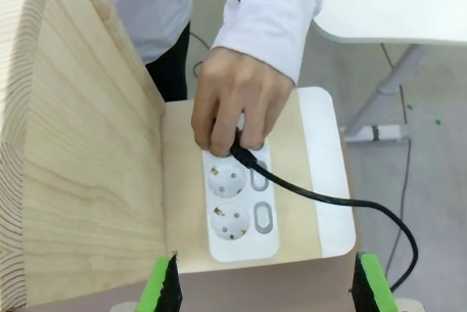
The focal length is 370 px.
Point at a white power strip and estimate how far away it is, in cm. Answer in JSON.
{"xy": [241, 212], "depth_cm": 35.8}
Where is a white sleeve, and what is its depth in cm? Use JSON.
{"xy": [271, 7], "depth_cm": 30.2}
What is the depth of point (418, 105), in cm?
145.4
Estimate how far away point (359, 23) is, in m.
0.529
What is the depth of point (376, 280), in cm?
12.6
